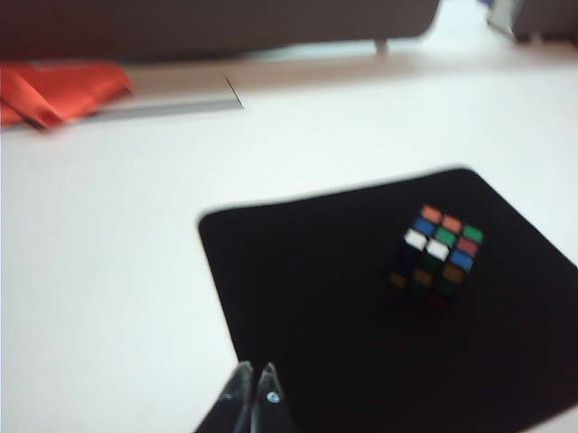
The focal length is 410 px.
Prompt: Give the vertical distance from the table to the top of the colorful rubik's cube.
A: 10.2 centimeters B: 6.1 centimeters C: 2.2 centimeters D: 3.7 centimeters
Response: B

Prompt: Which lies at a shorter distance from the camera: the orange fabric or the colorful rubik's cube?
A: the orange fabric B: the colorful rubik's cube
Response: B

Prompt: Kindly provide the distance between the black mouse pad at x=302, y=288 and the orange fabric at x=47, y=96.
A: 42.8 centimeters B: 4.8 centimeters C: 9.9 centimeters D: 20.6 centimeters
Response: A

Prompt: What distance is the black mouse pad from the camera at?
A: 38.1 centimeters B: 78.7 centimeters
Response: A

